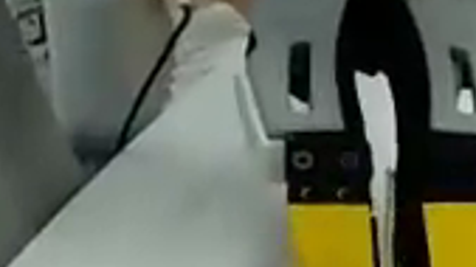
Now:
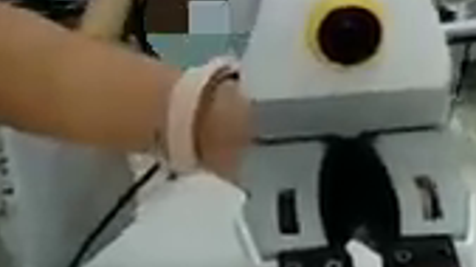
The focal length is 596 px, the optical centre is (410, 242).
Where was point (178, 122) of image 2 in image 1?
moved
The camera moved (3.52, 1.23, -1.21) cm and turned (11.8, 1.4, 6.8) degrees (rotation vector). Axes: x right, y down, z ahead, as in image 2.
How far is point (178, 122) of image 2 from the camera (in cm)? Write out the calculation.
Same point in image 1: it moved, so can't triangulate
Depth by eye ≈ 26.9 cm
